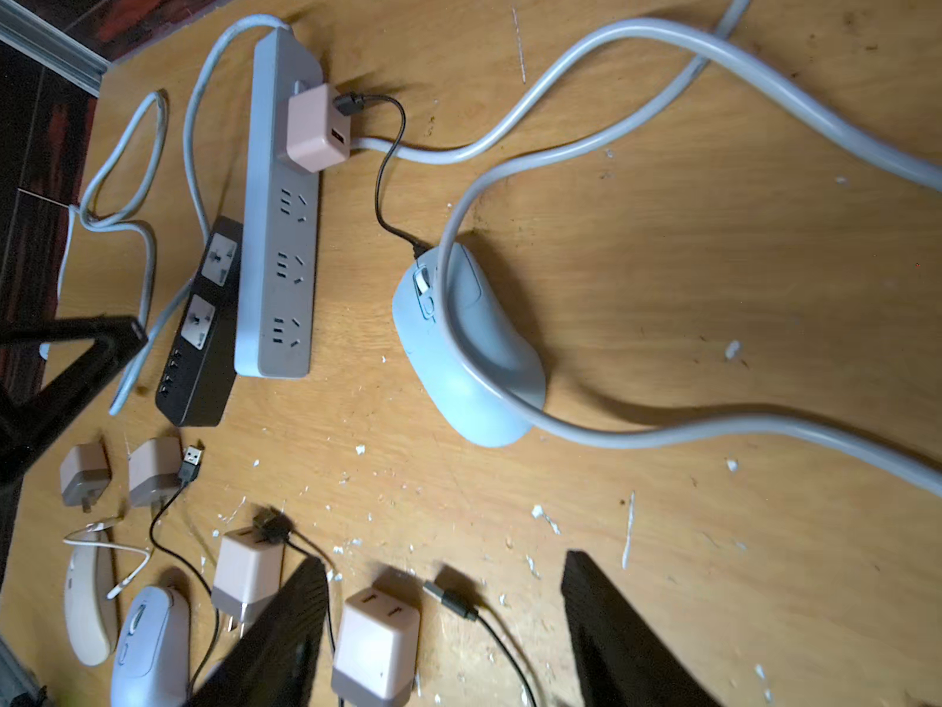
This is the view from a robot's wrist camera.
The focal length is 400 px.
(1) Do we move right or left to line up with the plug at pixel (315, 121)? Format: JSON
Solution: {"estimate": "left"}
(2) In which lateral direction, left or right, does the wireless mouse at pixel (150, 658) sit relative to the gripper? Format: JSON
Solution: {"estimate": "left"}
(3) Relative to my gripper, is the power strip at pixel (280, 214) on the left or the right? Format: JSON
Solution: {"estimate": "left"}
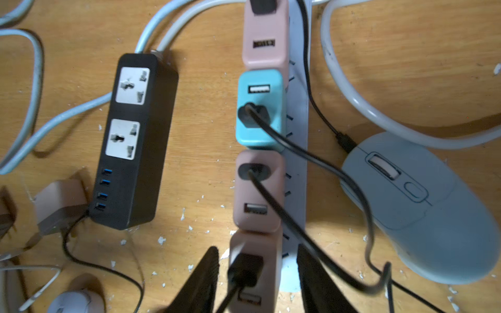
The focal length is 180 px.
(4) Do we move right or left to line up with the blue mouse at pixel (441, 228)? Format: JSON
Solution: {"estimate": "right"}
(5) In which lateral direction, left or right, does the black power strip at pixel (122, 208) sit relative to the gripper? Format: JSON
Solution: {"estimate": "left"}
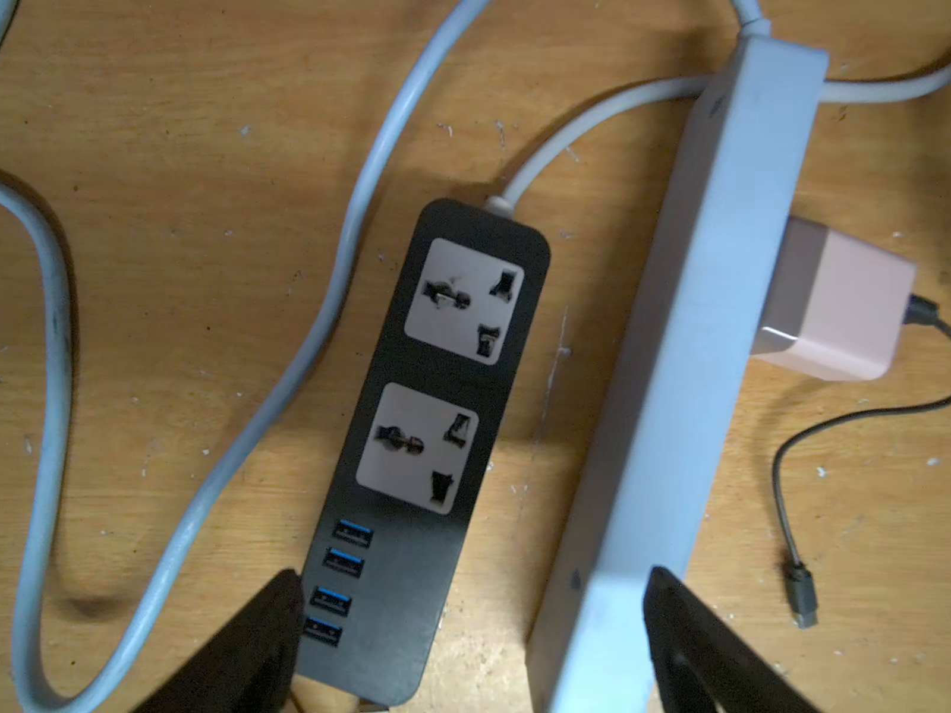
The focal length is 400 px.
(6) Do we move right or left to line up with the power strip at pixel (389, 538)? Format: JSON
Solution: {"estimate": "left"}
(7) In which lateral direction, left or right, does the pink charger at pixel (840, 288) sit relative to the gripper? Format: JSON
Solution: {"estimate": "right"}
